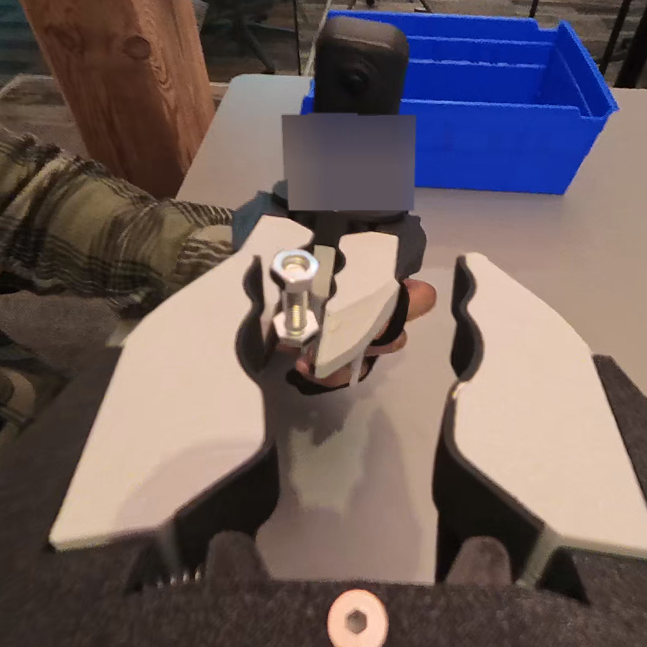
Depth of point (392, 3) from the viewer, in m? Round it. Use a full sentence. From the lens, point (392, 3) is about 2.88 meters away.
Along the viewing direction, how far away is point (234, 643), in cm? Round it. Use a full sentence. The estimated depth of point (234, 643) from the camera is 5 centimeters.
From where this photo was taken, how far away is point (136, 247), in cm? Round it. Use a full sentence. The camera is separated from point (136, 247) by 37 centimeters.
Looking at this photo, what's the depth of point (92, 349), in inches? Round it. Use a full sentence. The estimated depth of point (92, 349) from the camera is 51 inches.
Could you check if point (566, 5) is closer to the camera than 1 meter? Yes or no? No.
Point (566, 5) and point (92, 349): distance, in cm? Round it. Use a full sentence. The vector from point (566, 5) to point (92, 349) has a length of 336 centimeters.
